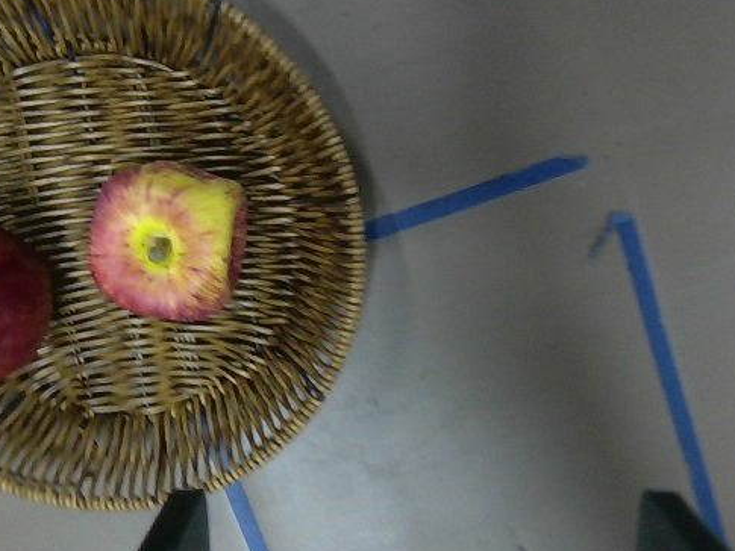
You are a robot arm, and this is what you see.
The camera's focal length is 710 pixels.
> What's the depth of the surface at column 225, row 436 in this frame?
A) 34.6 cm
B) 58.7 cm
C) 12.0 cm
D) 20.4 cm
A
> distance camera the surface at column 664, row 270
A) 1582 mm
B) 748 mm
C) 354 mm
C
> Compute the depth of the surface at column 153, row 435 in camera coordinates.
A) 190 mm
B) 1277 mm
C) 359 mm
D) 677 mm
C
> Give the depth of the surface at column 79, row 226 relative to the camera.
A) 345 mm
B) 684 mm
A
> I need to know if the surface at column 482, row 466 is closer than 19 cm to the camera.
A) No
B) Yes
A
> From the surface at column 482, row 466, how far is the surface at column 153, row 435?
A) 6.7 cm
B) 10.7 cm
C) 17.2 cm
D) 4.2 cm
C
